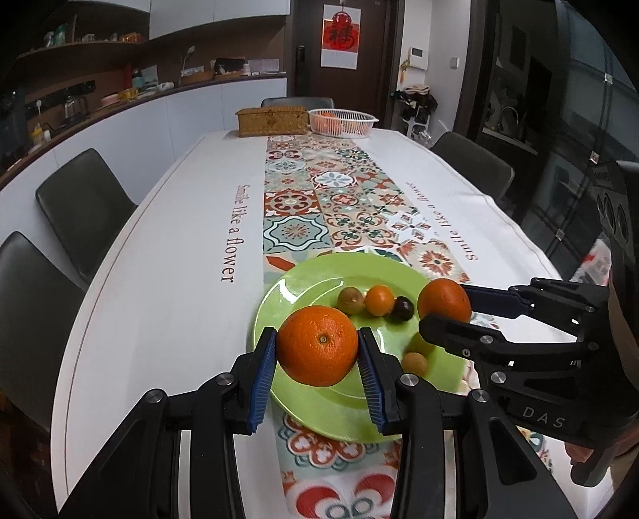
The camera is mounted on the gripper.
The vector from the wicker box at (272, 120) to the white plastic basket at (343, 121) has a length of 24.8 cm.
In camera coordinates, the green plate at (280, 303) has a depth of 24.7 cm.
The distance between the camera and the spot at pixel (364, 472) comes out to 14.8 cm.
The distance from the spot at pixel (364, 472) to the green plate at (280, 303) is 18.2 cm.
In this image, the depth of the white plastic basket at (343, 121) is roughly 74.0 cm.
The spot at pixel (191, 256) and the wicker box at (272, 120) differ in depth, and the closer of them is the spot at pixel (191, 256).
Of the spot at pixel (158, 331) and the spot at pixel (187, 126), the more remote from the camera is the spot at pixel (187, 126).
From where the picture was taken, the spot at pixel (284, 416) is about 18.4 cm away.
